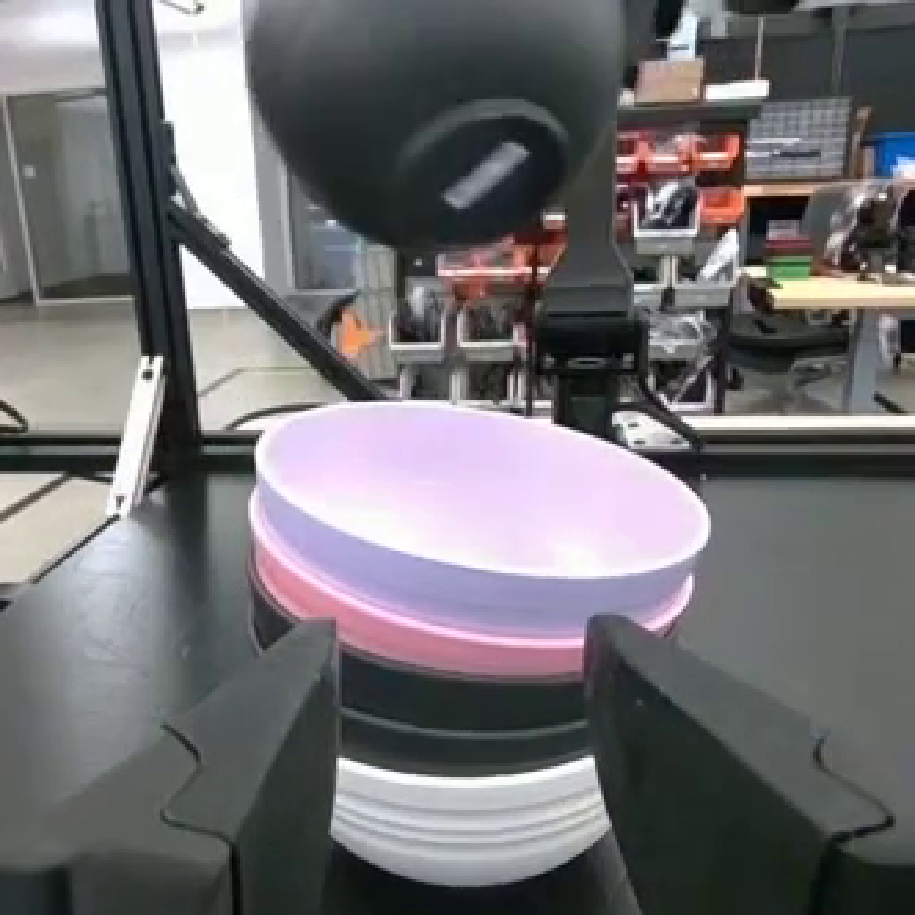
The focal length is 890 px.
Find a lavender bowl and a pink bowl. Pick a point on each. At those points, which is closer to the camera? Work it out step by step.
Lavender bowl: pixel (483, 519), depth ~ 35.7 cm
Pink bowl: pixel (414, 643), depth ~ 25.2 cm
Depths: 25.2 < 35.7
Closer to the camera: pink bowl
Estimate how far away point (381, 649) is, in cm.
25.6
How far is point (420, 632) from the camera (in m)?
0.250
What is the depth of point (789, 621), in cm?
47.2
